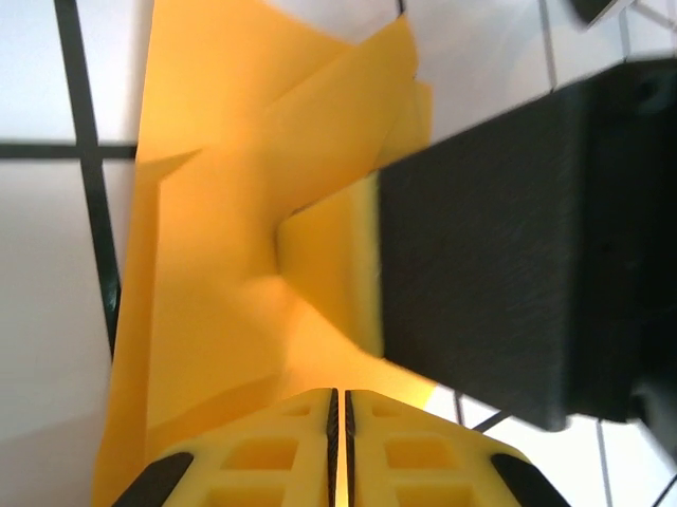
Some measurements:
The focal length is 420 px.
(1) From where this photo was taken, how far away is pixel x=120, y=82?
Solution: 3.5 in.
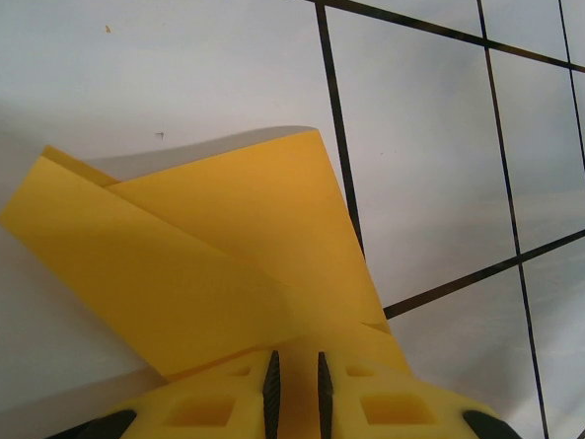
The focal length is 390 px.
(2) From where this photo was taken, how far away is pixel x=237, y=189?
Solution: 3.8 in.
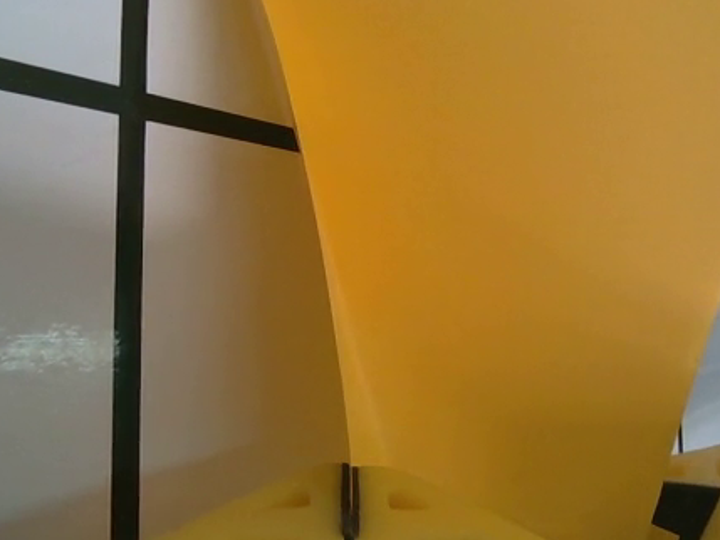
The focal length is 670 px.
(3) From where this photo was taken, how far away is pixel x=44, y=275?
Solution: 3.2 in.
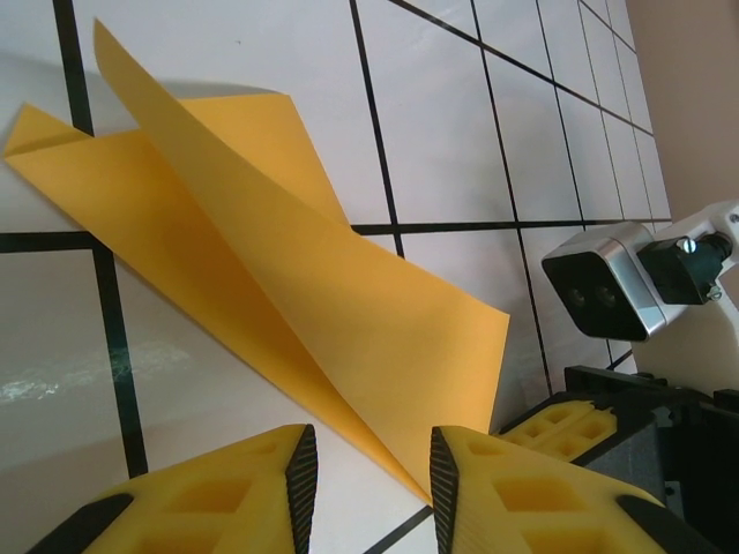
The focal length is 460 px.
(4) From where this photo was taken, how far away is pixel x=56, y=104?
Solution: 3.8 in.
